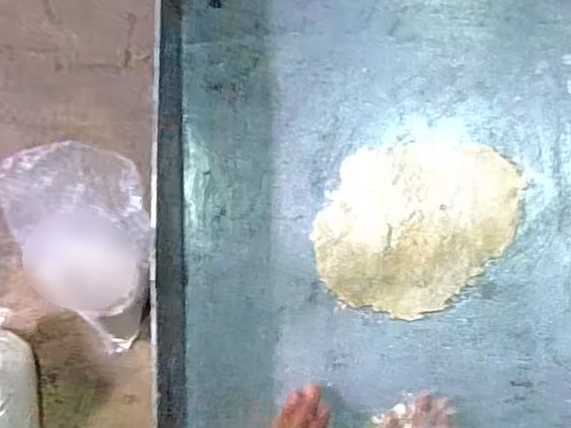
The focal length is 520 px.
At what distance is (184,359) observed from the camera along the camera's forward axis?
0.495 meters

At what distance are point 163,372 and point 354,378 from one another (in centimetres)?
17.2

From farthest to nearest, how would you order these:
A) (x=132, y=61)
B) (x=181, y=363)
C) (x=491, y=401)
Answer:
(x=132, y=61) > (x=181, y=363) > (x=491, y=401)

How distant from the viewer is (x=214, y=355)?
49.5cm

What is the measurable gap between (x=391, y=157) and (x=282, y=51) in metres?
0.145

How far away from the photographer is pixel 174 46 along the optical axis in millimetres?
543

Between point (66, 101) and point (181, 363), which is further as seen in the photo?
point (66, 101)

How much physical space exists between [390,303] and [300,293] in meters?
0.084

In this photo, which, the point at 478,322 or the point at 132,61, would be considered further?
the point at 132,61

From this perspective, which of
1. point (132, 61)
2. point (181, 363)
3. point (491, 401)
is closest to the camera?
point (491, 401)

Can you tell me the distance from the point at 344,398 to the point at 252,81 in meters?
0.310

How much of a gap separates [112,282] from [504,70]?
15.63 inches

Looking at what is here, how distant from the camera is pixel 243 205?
51.6 centimetres

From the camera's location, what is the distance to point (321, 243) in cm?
49.1

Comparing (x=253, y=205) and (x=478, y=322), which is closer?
(x=478, y=322)

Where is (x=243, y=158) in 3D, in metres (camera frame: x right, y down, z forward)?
(-0.035, -0.049, 0.522)

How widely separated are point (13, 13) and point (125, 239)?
267 millimetres

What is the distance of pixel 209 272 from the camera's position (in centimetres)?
50.9

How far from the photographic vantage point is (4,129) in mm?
572

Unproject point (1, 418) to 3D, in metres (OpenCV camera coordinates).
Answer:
(-0.234, 0.176, 0.485)

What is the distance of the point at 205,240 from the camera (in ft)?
1.688

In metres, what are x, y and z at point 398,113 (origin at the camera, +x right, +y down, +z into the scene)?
(0.109, -0.094, 0.502)

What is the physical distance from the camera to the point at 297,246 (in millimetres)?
499
